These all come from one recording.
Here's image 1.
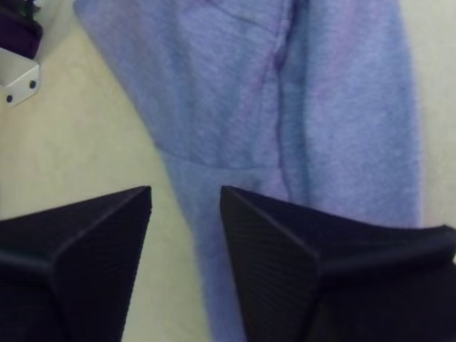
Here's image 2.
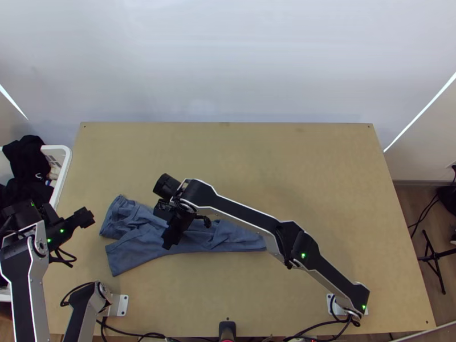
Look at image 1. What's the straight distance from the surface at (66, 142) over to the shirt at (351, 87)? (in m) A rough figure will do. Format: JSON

{"answer_m": 0.20}

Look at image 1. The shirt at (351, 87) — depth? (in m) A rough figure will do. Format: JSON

{"answer_m": 0.12}

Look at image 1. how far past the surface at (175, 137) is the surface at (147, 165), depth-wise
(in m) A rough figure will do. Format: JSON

{"answer_m": 0.03}

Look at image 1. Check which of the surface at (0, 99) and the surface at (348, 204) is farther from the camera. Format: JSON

{"answer": "surface at (0, 99)"}

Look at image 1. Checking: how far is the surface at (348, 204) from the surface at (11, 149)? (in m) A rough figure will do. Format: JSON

{"answer_m": 0.28}

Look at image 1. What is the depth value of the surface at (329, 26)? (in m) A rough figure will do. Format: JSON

{"answer_m": 0.12}

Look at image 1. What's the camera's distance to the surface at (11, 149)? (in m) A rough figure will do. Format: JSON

{"answer_m": 0.24}

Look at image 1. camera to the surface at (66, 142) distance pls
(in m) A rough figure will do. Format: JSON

{"answer_m": 0.21}

